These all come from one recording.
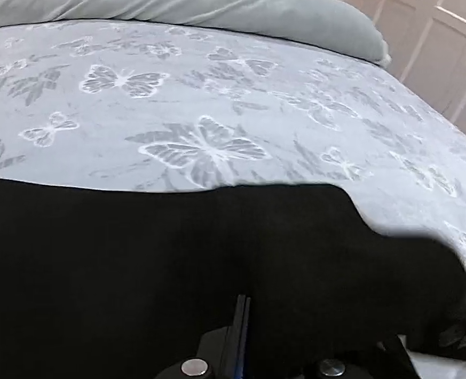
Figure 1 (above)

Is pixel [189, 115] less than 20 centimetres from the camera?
No.
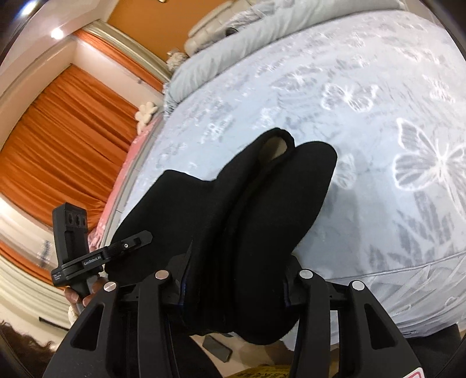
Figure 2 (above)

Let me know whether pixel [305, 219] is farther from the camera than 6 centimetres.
Yes.
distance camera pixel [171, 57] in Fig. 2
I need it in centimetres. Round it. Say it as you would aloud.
One hundred seventy-two centimetres.
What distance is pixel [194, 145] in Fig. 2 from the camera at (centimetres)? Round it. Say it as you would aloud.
Fifty-two centimetres.
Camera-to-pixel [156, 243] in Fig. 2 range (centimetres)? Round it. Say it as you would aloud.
Twenty-one centimetres.
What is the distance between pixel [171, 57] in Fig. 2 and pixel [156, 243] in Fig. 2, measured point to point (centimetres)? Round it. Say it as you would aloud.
Two hundred forty-nine centimetres.
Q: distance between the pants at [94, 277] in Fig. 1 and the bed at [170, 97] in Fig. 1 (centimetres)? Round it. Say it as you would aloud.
Thirty-two centimetres.
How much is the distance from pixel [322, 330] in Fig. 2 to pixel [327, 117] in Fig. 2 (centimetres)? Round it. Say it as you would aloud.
Twenty-eight centimetres.
